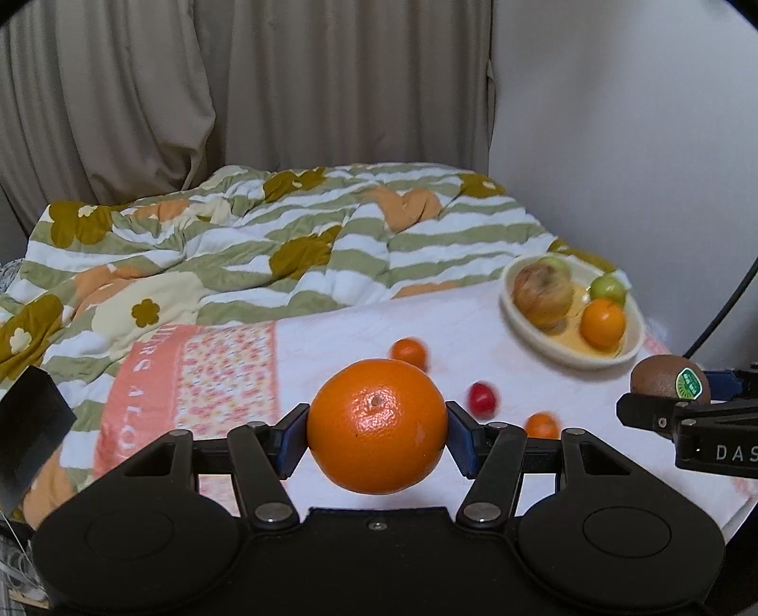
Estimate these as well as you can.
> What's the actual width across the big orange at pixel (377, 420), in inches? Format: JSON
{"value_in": 2.1}
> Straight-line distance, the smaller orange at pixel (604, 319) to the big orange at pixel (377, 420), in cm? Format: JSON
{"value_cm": 34.1}
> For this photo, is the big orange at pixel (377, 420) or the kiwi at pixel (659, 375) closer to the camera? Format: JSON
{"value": "big orange"}
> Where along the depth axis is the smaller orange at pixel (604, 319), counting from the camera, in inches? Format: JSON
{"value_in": 13.5}
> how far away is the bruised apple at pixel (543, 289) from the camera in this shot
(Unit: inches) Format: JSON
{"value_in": 14.0}
